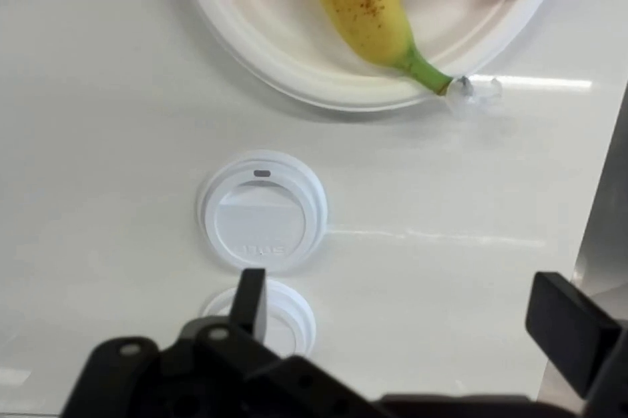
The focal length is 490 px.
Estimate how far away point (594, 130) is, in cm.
32.3
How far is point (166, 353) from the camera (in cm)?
11.5
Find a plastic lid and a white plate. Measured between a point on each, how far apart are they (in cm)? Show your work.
Plastic lid: at (261, 197), depth: about 33.3 cm
White plate: at (279, 35), depth: about 29.5 cm
Difference across the image: about 9.5 cm
Depth difference = 33.3 - 29.5 = 3.8 cm
Straight-line distance = sqrt(difference across the image^2 + depth difference^2) = sqrt(9.5^2 + 3.8^2) = 10.2 cm
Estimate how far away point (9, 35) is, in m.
0.30
